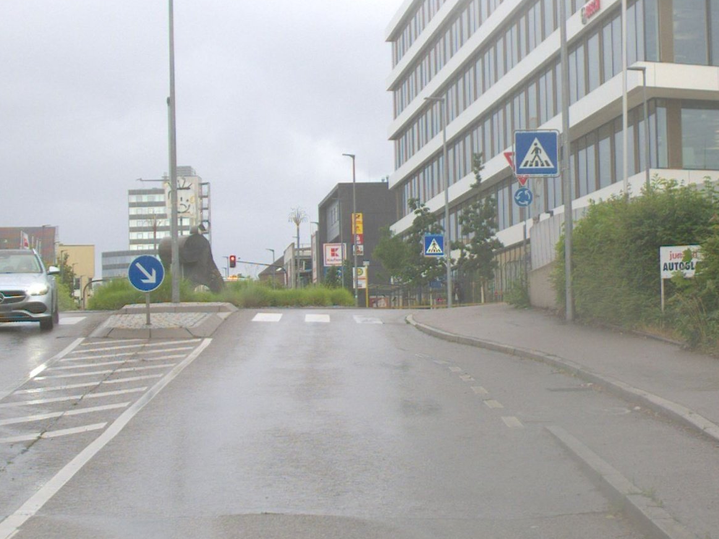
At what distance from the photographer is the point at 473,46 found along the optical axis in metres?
36.7

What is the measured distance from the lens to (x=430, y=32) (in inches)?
1444

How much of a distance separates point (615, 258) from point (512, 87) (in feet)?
14.0

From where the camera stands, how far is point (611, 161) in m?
36.3

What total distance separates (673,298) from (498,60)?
299 inches

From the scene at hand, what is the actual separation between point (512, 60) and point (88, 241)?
8.09m

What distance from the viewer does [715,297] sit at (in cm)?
2558

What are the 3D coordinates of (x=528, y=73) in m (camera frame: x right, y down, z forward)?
(2.92, -3.38, 36.69)

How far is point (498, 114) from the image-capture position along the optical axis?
3678cm

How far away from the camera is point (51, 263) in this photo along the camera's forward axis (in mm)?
37976

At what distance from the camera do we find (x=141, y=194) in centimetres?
3455

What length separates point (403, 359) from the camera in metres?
37.1

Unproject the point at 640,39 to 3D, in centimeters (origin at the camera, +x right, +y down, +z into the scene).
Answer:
(499, -406, 3768)

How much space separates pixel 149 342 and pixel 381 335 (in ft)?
18.1

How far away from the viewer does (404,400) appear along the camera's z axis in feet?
121

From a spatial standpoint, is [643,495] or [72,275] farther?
[72,275]

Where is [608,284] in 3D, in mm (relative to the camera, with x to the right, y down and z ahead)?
(4026, 245, 34283)

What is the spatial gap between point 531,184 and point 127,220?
502 inches

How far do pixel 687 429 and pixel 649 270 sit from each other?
601 inches

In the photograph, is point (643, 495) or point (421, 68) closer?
point (643, 495)
